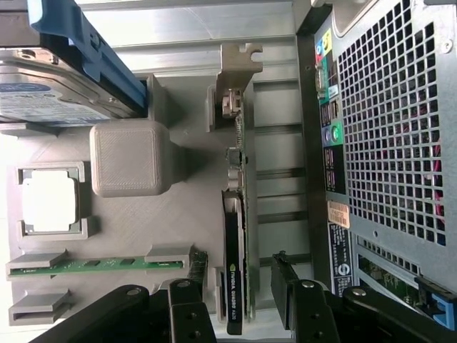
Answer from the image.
is a 5 centimeters opening between the fingers wide enough for the square grey block at (132, 158)?

Yes

Is the graphics card at (239, 236) on the right-hand or left-hand side of the square grey block at (132, 158) in this picture?

Right

To reach the square grey block at (132, 158), which vertical direction in the picture must the graphics card at (239, 236) travel?

Up

